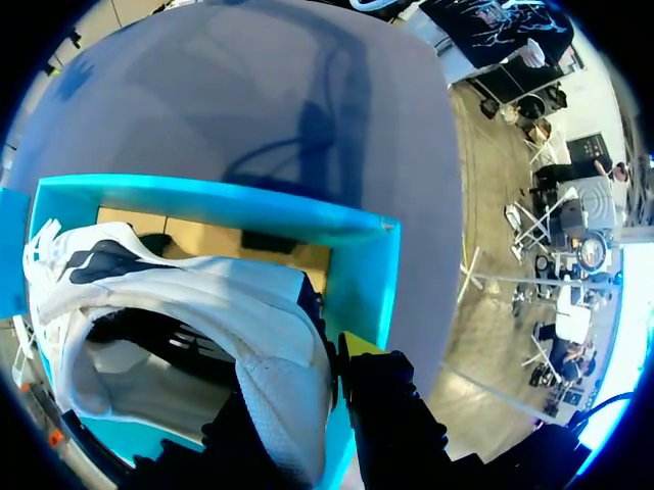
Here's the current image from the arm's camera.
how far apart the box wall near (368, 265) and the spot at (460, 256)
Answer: Around 26.6 cm.
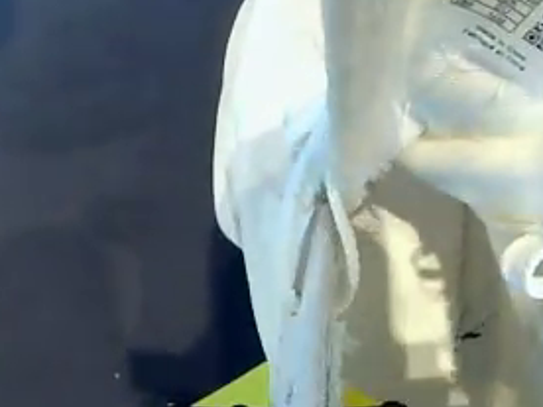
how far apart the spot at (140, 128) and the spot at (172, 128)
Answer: Around 1.6 cm.
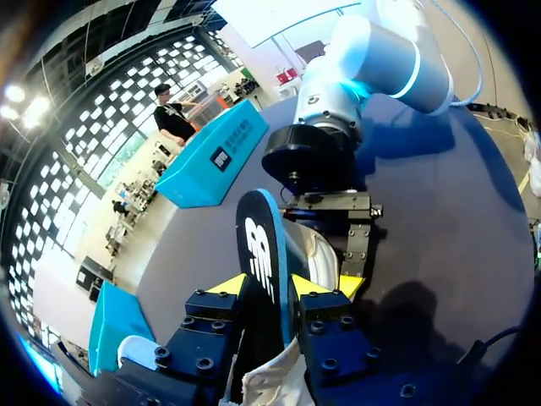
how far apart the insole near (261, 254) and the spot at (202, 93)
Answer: Around 337.1 cm.
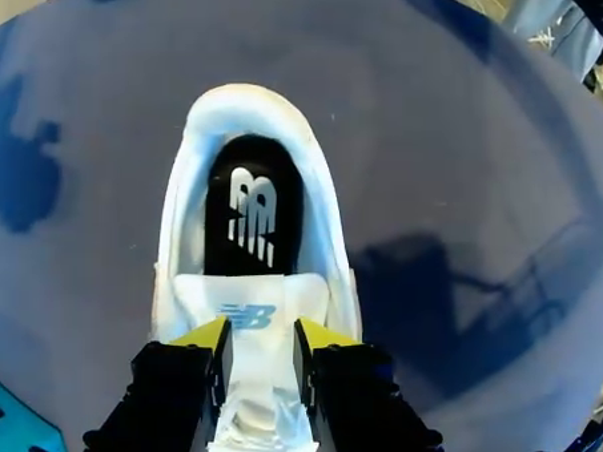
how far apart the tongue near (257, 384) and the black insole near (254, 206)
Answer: Around 10.1 cm.
